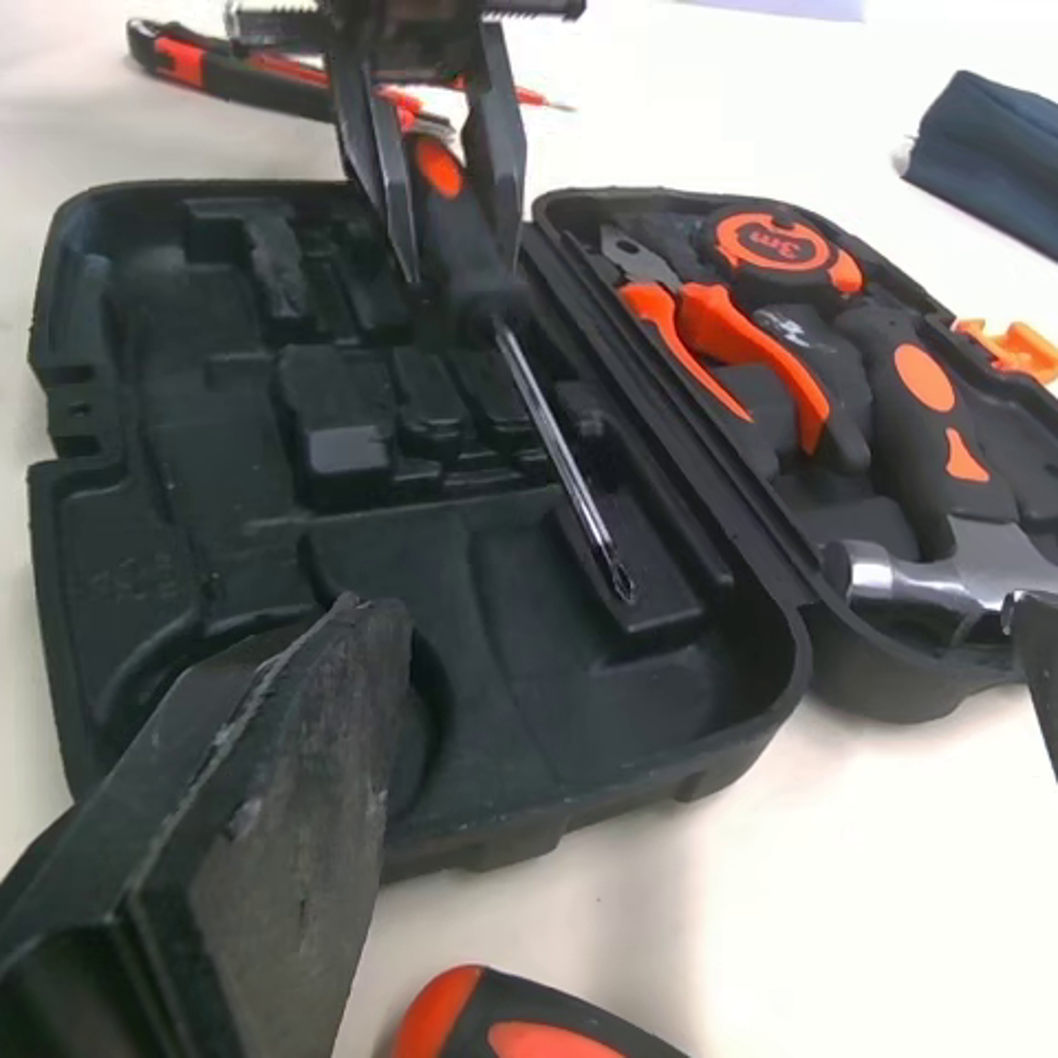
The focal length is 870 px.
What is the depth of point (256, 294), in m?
0.270
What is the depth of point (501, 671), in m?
0.184
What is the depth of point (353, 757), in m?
0.080
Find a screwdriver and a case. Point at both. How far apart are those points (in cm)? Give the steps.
Screwdriver: pixel (488, 303), depth ≈ 23.5 cm
Case: pixel (283, 439), depth ≈ 23.0 cm
Offset in the image plane ≈ 6.5 cm
Depth offset = 23.5 - 23.0 = 0.5 cm
Total distance = sqrt(offset in the image plane^2 + depth offset^2) = sqrt(6.5^2 + 0.5^2) = 6.5 cm
